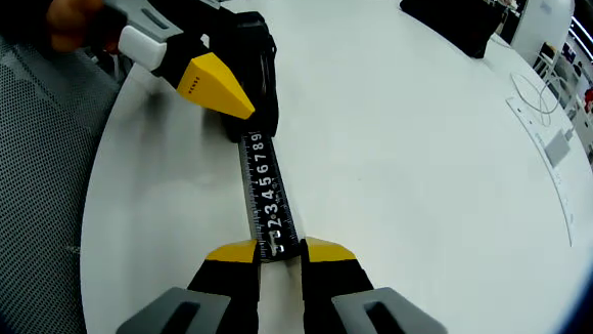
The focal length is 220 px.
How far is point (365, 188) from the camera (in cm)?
14.3
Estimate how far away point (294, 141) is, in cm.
17.2
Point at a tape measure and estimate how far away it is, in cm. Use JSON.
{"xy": [273, 230], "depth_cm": 11.7}
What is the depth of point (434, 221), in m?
0.119
